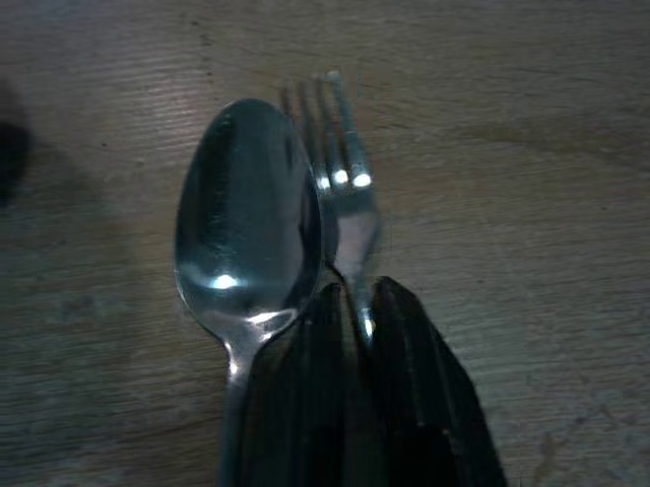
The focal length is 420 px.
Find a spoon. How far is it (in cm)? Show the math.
Pixel: (249, 235)
Endpoints: (180, 293), (313, 293)
Size in the image = 313 - 180 = 133 px
Actual size ≈ 3.1 cm
Depth = focal length · actual size / size in the image = 420 · 3.1 / 133 = 9.8 cm
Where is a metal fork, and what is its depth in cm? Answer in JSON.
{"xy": [335, 149], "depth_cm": 10.9}
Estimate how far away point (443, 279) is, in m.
0.10
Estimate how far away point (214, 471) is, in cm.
8.5
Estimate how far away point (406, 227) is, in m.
0.11
